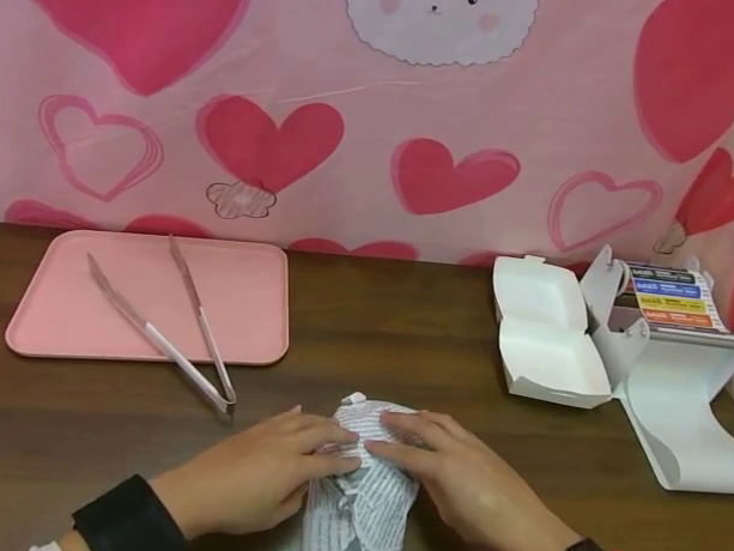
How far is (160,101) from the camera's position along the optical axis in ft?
1.848

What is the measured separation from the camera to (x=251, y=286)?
0.700 meters

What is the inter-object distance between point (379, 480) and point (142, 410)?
248mm

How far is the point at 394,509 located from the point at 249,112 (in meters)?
0.448

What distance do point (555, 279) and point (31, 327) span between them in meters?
0.692

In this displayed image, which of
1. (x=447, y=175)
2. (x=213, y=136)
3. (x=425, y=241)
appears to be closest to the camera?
(x=213, y=136)

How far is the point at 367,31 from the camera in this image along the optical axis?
20.27 inches

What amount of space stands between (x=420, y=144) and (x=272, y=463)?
40.0 cm

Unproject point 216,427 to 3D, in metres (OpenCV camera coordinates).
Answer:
(-0.156, 0.172, 0.581)

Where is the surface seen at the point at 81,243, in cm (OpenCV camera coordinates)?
(-36.1, -4.5, 68.2)

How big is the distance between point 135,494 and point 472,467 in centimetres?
25.8

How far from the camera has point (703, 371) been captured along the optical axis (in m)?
0.692

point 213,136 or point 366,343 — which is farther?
point 366,343

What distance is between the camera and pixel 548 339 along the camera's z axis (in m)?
0.744

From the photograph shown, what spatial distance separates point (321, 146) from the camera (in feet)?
2.046

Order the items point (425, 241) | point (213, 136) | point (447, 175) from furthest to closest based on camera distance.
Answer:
point (425, 241)
point (447, 175)
point (213, 136)

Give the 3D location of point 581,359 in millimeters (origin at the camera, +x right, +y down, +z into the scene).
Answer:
(270, 116, 741)

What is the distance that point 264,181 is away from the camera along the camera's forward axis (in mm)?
669

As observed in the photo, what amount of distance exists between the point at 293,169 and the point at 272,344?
22.8cm

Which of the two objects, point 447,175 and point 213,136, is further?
point 447,175

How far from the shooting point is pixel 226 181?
0.665 metres

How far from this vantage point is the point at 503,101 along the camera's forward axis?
23.32 inches
